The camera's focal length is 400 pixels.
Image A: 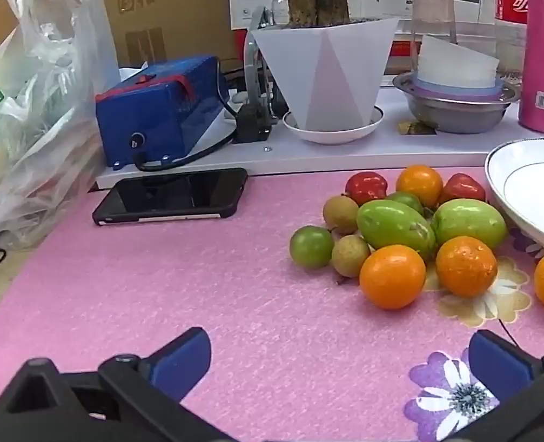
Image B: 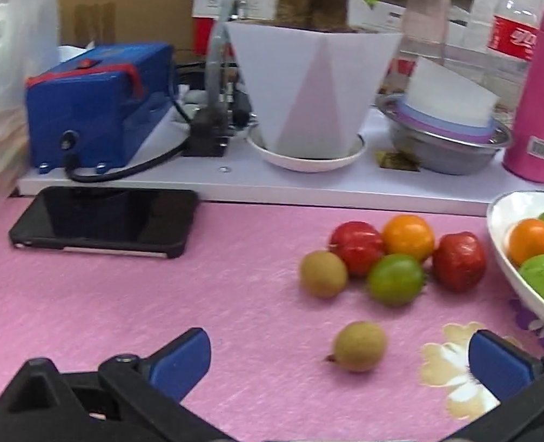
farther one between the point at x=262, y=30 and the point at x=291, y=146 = the point at x=291, y=146
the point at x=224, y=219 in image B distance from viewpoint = 11.9 in
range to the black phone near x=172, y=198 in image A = 14.3 in
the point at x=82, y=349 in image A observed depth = 9.2 in
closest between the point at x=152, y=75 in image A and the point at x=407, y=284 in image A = the point at x=407, y=284 in image A
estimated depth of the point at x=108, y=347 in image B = 7.8 in
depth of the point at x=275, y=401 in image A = 7.4 in
